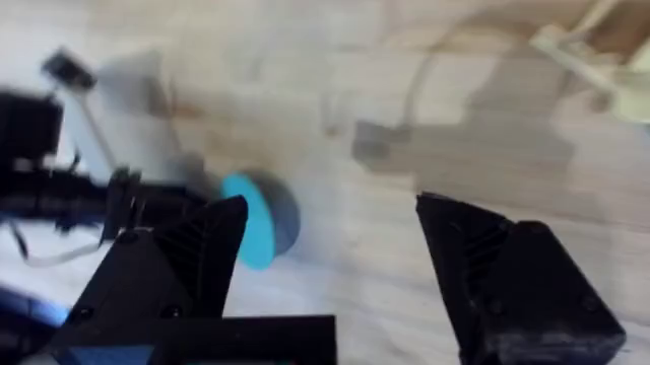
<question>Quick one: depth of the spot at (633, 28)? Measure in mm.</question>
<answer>About 284 millimetres.</answer>
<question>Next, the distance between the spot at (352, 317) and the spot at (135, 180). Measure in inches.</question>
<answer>About 11.1 inches.</answer>
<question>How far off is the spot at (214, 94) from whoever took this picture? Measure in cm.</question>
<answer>About 42.1 centimetres.</answer>
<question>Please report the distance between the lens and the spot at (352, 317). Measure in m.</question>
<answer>About 0.441 metres.</answer>
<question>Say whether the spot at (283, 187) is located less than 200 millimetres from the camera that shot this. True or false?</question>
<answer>False.</answer>
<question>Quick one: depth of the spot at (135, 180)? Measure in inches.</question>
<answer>About 14.3 inches.</answer>
